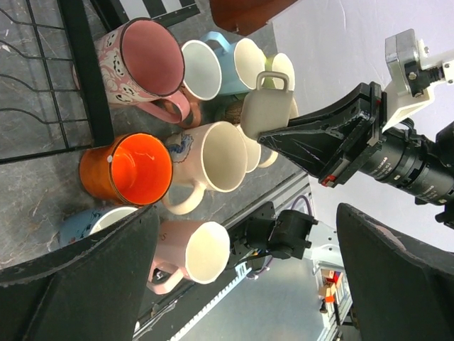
**With 12 o'clock as straight ahead, which is closer to the direction of the dish rack at (23, 116) for a viewer in front of the camera looking back at it: 9 o'clock or 3 o'clock?**
3 o'clock.

**Suppose the gripper picks items starting from the bottom of the frame and working up. Which of the pink cup at (140, 55) or the orange cup at (125, 170) does it pick first?**
The orange cup.

